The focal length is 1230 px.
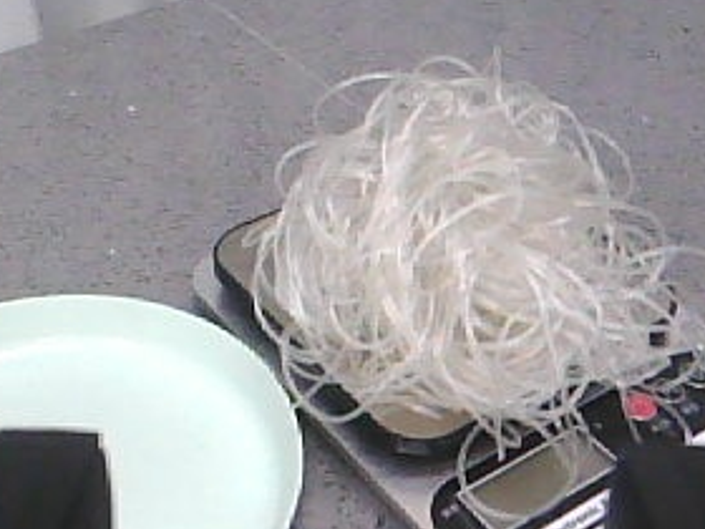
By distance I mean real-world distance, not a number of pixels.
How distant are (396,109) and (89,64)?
311 mm

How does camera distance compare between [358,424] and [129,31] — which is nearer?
[358,424]

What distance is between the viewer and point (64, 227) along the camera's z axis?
0.565 m

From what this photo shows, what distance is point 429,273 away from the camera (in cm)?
39.5

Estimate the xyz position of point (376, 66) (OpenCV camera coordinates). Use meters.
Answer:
(0.013, -0.110, 0.681)

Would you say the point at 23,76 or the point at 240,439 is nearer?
the point at 240,439

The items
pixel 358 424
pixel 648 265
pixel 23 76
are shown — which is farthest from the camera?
pixel 23 76

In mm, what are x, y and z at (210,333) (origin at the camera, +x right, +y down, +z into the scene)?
(-54, 26, 472)

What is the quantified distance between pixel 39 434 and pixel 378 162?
0.994ft

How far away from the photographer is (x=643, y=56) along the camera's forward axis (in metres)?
0.688

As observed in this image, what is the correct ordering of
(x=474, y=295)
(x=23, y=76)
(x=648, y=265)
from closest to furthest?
(x=474, y=295), (x=648, y=265), (x=23, y=76)

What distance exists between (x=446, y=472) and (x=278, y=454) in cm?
6.0

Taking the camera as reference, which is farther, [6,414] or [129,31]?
[129,31]

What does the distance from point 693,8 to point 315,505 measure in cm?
44.0

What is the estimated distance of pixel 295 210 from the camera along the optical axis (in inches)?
16.88

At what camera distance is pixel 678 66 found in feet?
2.224

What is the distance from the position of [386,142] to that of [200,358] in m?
0.117

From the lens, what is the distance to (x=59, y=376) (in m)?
0.477

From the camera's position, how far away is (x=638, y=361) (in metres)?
0.420

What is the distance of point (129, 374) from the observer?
0.476 meters

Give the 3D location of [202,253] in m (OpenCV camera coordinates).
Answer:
(-0.066, -0.005, 0.547)

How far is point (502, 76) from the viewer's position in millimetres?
672
